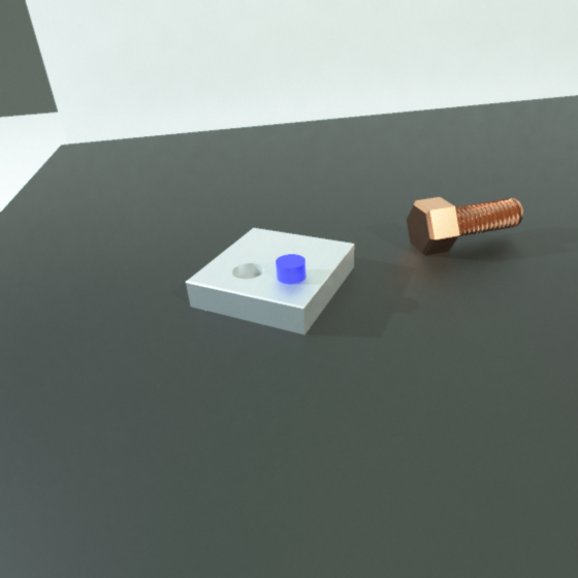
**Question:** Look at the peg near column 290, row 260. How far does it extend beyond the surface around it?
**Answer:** ~1.0 centimetres.

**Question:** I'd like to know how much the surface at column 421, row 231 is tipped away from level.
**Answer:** ~90 deg.

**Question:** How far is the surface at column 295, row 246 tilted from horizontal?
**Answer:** ~0 deg.

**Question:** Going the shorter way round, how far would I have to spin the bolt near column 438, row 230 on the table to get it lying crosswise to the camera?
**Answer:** ~15 deg.

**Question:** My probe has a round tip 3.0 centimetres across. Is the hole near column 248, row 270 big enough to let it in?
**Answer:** No.

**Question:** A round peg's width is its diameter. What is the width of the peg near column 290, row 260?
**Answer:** ~1.6 centimetres.

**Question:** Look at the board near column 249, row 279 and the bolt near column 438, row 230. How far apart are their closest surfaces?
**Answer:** ~4.6 centimetres.

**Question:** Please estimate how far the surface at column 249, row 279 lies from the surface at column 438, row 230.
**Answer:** ~12.2 centimetres.

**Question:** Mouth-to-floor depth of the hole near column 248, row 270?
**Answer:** ~0.6 centimetres.

